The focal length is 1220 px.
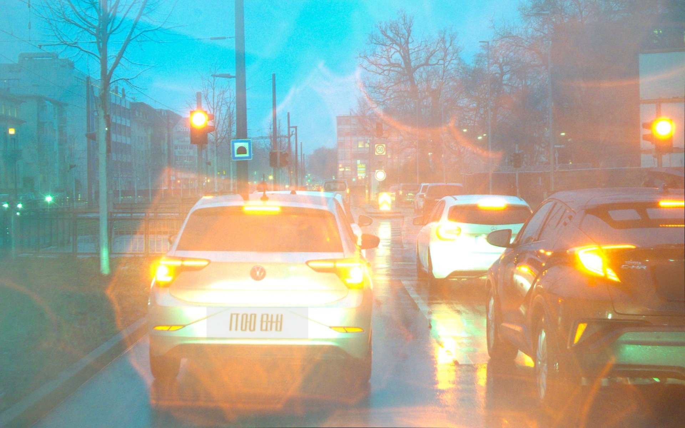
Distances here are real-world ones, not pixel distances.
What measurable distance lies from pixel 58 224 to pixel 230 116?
323 inches

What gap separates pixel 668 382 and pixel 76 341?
537 cm

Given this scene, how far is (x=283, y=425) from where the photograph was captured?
8.75 metres

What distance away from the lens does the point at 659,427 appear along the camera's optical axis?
738 cm

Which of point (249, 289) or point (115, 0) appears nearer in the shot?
point (249, 289)

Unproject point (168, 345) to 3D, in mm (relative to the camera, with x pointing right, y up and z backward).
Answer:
(-1246, -984, -8887)

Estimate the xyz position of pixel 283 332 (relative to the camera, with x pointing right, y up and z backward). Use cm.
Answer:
(-41, -88, -882)

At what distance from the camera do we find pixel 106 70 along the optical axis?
18196 millimetres

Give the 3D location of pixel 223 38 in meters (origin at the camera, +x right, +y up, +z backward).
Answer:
(-3.36, 4.87, -35.04)

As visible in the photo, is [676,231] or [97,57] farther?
[97,57]

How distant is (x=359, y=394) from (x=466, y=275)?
8780 mm

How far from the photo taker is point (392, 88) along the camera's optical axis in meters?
69.3

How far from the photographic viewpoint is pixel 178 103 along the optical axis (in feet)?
115

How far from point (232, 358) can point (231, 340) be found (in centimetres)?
13

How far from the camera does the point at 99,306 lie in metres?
14.0

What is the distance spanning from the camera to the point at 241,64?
35298 millimetres

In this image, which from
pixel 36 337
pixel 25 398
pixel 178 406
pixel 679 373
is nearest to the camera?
pixel 679 373

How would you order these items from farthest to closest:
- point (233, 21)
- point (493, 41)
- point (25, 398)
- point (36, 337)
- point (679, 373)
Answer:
point (233, 21) > point (493, 41) > point (36, 337) > point (25, 398) > point (679, 373)

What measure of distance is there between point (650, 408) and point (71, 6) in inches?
498

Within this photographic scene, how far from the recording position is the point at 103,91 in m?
18.3

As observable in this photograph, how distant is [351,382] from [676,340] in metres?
2.46

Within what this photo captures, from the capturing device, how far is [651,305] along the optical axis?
7371mm

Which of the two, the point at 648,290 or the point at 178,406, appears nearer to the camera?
the point at 648,290
